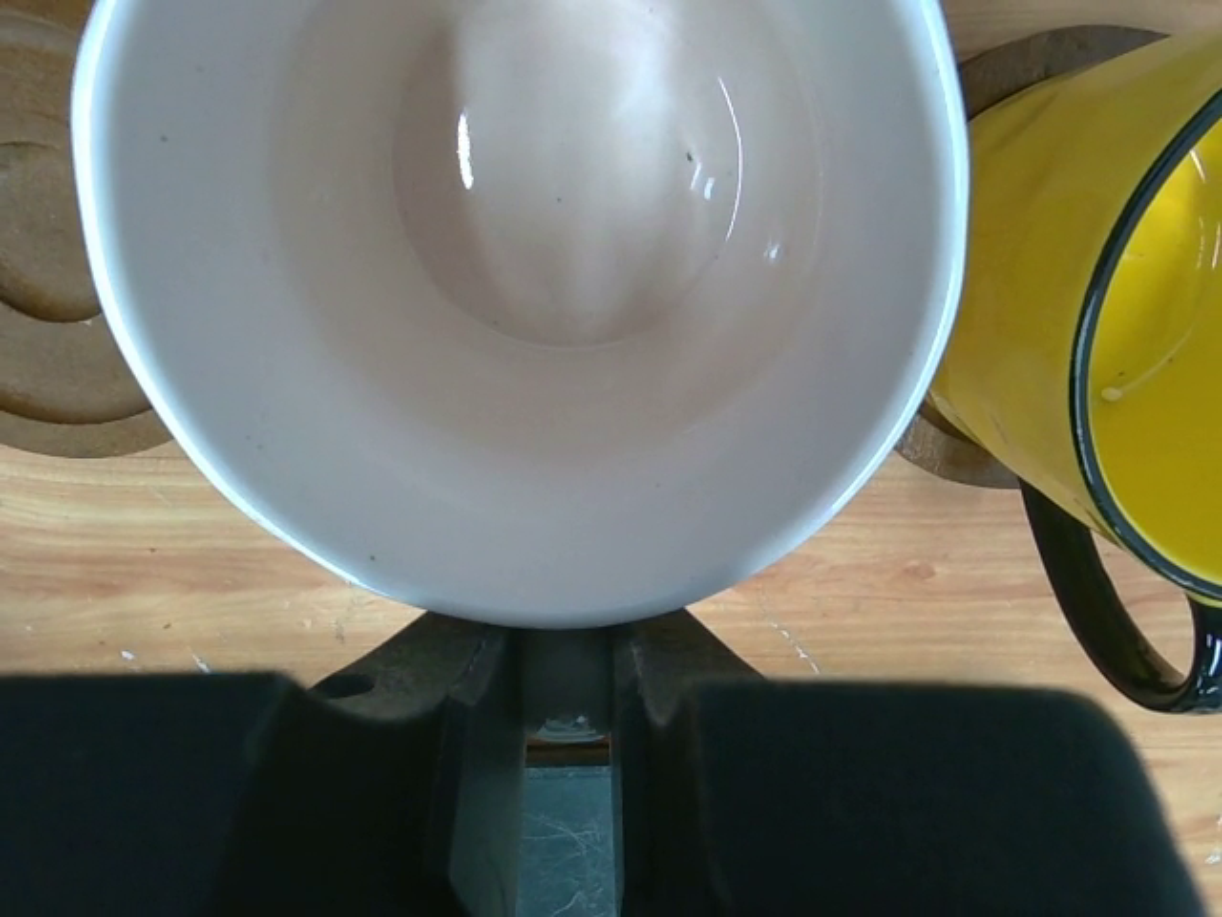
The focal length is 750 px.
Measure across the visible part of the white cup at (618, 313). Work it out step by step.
Real size ≈ 9.2 cm
Endpoints: (105, 313), (951, 313)
Size in the image = 951 − 105 = 846 px
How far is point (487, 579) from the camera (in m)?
0.094
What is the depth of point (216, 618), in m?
0.217
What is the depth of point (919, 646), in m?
0.226
